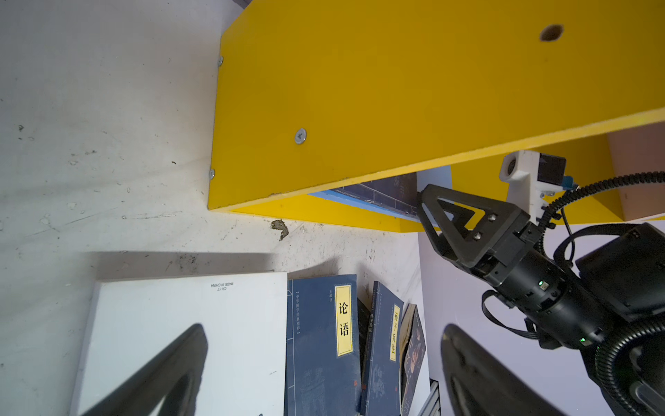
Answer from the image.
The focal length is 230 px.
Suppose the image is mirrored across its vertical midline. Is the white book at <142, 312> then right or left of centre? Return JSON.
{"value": "right"}
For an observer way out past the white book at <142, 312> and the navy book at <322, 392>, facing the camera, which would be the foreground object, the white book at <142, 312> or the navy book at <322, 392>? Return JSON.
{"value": "the navy book"}
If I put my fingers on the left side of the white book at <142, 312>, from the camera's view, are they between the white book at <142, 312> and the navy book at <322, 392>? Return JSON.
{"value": "no"}
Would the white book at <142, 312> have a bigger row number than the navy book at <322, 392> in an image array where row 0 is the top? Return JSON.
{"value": "no"}
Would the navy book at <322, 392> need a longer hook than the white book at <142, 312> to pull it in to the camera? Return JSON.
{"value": "yes"}
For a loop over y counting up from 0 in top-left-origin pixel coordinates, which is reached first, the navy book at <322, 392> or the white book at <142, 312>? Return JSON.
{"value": "the white book"}
